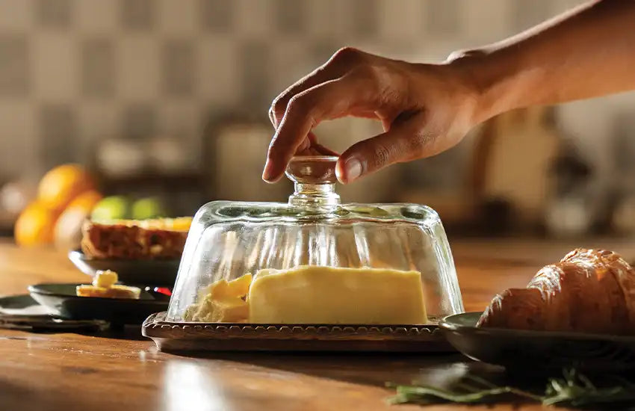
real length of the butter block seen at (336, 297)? Roughly 10.1 centimetres.
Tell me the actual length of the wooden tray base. Roughly 18.1 centimetres.
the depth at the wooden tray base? Roughly 87.2 centimetres.
